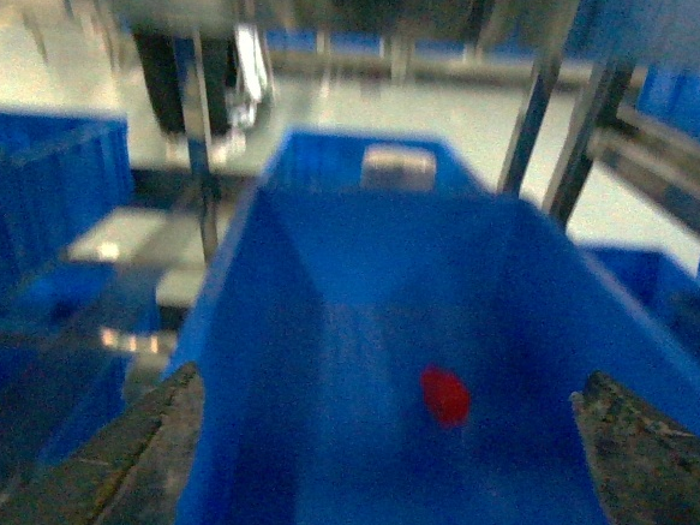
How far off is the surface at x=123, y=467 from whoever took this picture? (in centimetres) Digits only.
6.8
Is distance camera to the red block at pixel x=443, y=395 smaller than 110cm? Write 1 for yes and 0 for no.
1
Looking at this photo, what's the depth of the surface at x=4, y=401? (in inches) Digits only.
16.0
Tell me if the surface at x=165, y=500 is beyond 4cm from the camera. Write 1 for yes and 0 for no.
1
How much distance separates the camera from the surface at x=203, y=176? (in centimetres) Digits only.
101.0
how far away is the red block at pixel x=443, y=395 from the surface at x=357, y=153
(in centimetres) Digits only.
65.0
